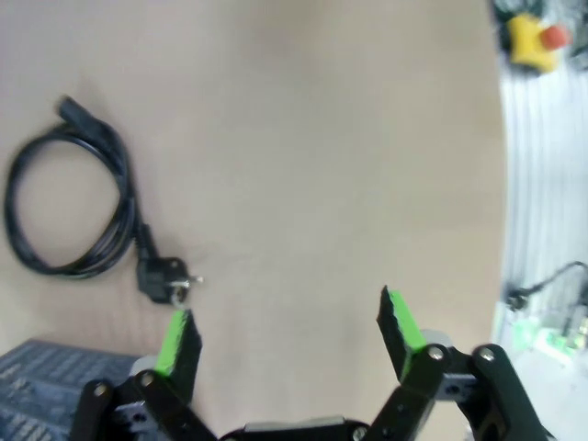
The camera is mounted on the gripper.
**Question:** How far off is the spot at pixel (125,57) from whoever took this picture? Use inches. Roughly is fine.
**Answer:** 9 inches

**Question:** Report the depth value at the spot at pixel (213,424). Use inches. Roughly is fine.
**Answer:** 11 inches

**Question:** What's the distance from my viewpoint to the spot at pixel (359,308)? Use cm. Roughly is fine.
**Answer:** 28 centimetres

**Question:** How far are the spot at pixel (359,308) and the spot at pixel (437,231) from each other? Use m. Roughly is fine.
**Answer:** 0.10 metres

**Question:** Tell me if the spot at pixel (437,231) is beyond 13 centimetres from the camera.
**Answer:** Yes

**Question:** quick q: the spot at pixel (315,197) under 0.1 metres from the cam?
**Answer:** No

